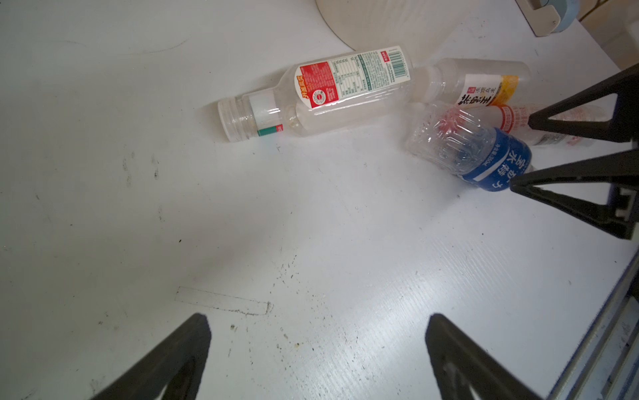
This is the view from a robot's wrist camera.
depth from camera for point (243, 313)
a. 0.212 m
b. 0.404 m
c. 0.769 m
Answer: a
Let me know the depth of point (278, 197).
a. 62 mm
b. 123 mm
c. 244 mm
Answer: c
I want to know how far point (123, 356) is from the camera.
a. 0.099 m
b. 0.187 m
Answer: b
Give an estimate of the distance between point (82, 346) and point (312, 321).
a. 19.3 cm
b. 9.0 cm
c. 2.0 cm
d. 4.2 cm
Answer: a
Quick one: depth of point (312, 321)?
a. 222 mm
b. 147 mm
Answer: a
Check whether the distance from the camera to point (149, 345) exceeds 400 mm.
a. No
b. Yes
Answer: a
